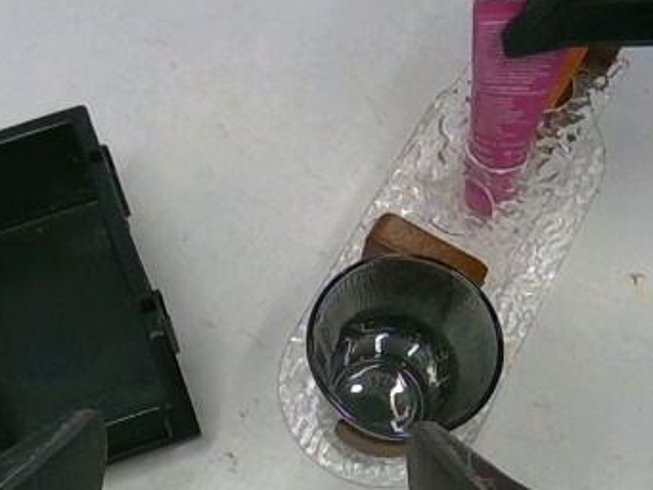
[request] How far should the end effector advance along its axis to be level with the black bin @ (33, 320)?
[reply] around 0.21 meters
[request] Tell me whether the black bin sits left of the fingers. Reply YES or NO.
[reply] YES
